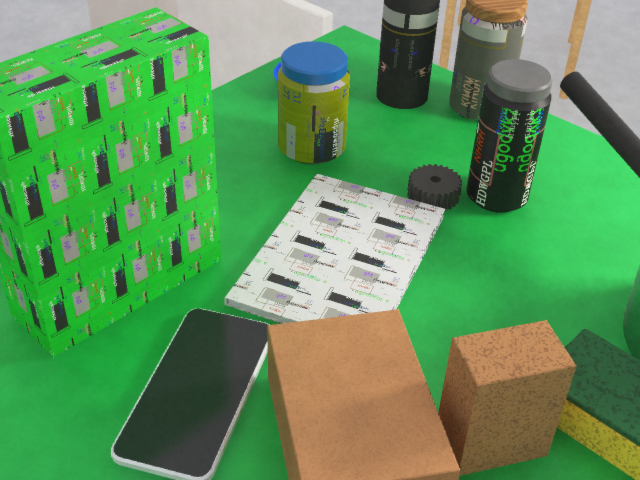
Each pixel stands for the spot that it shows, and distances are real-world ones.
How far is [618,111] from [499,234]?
199.3 centimetres

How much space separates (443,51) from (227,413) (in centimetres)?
222.3

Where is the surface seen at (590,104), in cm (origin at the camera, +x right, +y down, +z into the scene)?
(24.5, -12.3, 79.4)

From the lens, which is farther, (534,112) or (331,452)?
(534,112)

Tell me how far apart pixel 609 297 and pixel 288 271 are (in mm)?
282

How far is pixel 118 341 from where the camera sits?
0.709m

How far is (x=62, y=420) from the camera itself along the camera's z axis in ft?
2.124

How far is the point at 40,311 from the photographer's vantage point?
0.663 meters

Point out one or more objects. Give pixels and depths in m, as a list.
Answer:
- box [105, 174]: 0.639 m
- phone [193, 397]: 0.657 m

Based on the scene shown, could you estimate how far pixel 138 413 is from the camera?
64.4cm

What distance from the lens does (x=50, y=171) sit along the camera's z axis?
0.602 meters

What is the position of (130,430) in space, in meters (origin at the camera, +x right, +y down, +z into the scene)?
(-0.137, 0.137, 0.632)

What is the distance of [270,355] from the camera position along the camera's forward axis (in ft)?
2.119

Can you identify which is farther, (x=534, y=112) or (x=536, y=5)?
(x=536, y=5)

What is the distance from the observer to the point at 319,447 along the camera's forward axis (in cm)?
56.2

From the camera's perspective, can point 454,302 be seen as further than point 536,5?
No

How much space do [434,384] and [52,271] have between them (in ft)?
0.995

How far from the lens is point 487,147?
81.0 centimetres
